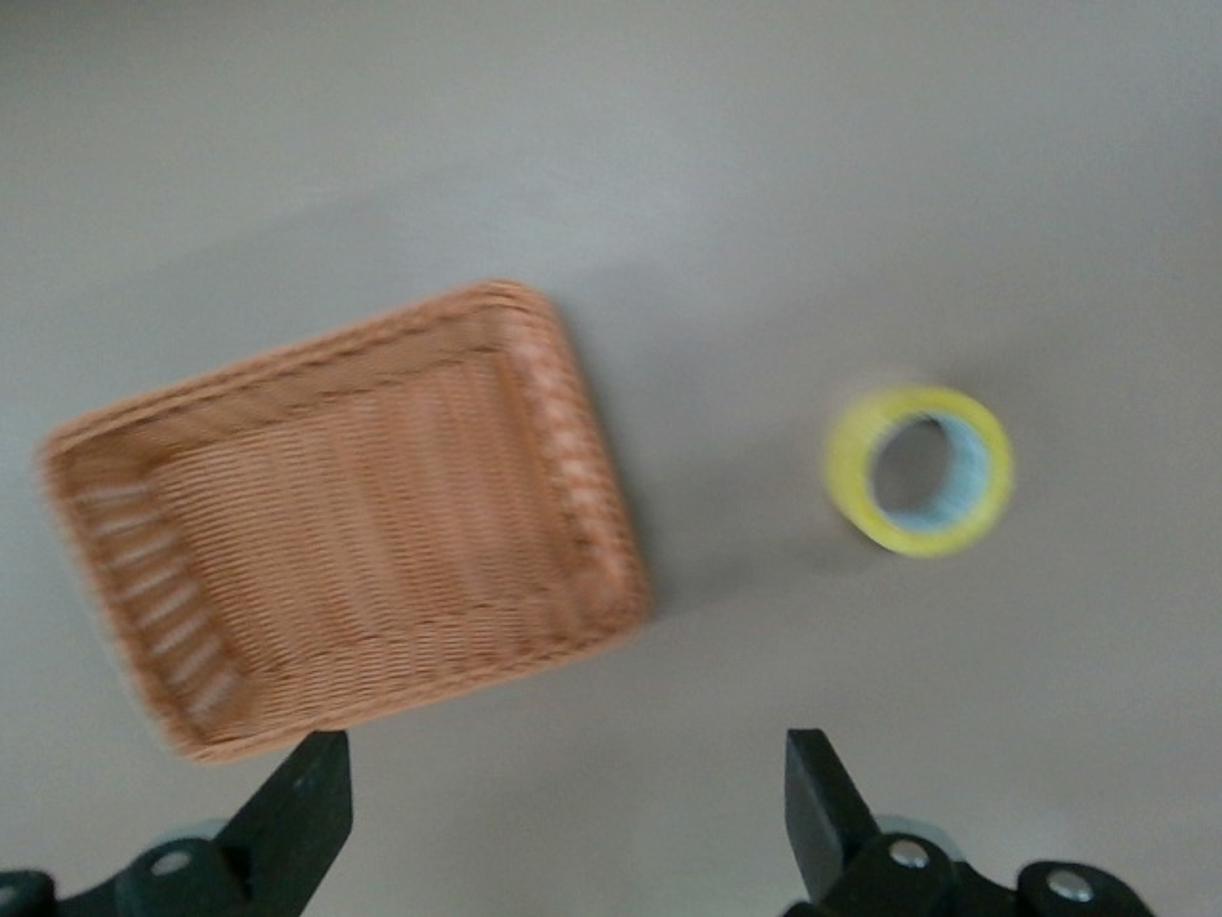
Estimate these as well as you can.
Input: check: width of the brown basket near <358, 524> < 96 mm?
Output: no
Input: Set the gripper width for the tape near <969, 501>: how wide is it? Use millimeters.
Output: 121 mm
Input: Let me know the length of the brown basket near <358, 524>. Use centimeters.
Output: 33.1 cm
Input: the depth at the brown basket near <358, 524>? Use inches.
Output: 20.2 in
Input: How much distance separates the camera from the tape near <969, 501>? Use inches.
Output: 19.7 in
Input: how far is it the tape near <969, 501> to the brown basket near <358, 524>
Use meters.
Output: 0.419 m
